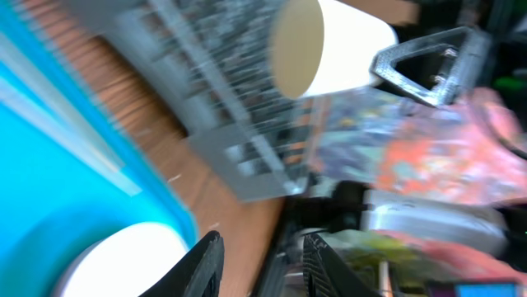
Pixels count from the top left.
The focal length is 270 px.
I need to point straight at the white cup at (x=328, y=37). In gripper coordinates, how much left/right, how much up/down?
It's 4.2 cm to the right and 6.1 cm up in the gripper's frame.

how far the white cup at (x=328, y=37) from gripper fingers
About 13.9 cm straight-line.

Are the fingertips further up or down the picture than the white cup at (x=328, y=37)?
In the picture, the fingertips appear further down.

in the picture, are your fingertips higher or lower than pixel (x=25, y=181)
In the picture, the fingertips appear lower than pixel (x=25, y=181).

